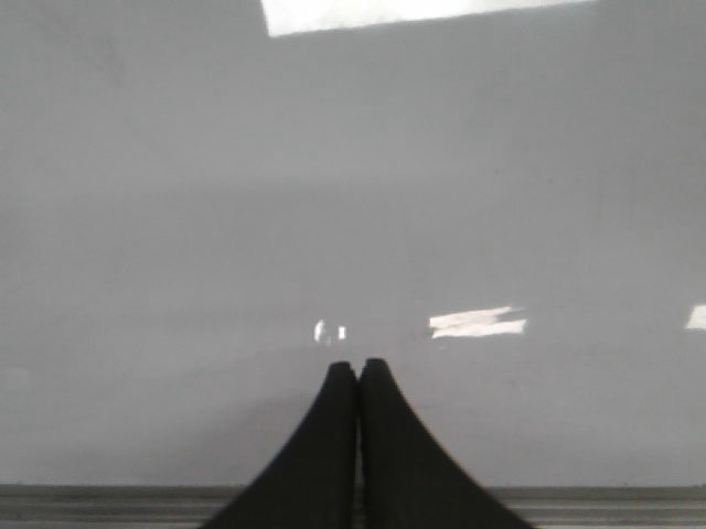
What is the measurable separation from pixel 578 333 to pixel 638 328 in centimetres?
1.6

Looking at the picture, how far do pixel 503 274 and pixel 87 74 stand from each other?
13.4 centimetres

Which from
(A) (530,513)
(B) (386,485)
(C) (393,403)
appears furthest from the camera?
(A) (530,513)

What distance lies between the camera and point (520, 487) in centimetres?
15.0

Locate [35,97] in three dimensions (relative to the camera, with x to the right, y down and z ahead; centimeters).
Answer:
(-9.4, -4.6, 15.9)

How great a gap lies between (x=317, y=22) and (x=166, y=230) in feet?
0.248

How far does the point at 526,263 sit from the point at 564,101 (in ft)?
0.158

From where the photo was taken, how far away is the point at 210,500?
150 mm

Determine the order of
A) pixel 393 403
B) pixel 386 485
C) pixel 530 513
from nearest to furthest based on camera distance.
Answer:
1. pixel 386 485
2. pixel 393 403
3. pixel 530 513

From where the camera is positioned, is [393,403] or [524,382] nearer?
[393,403]

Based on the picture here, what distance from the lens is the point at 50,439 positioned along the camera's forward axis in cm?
15.4

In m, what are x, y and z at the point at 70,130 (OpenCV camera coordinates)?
(-0.084, -0.036, 0.159)

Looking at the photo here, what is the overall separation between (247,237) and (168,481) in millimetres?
71

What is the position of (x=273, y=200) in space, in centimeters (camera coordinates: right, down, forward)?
(-2.5, -1.6, 15.8)

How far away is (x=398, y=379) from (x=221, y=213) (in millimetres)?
71

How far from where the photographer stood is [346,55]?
6.24 inches

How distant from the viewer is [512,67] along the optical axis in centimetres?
15.7

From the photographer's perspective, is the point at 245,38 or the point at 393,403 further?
the point at 245,38

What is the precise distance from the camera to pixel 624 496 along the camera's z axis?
0.462 feet

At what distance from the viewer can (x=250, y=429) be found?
5.96 inches

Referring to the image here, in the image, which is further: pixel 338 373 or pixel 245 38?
pixel 245 38

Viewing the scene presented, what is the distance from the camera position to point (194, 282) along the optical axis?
0.516ft

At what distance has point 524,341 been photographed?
0.503 feet
